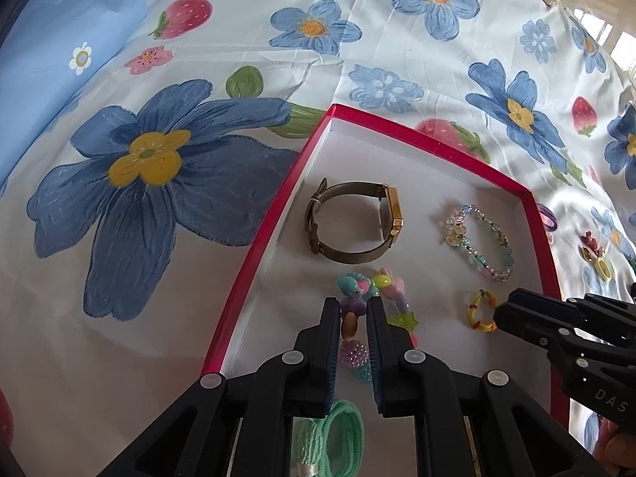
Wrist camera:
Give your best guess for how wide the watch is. The watch: about 5.8cm.
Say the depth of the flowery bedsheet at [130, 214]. Roughly 15.0cm from the viewpoint.
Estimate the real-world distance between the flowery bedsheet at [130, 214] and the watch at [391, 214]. They're about 19.0cm apart.
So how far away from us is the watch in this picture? The depth is 16.2cm.
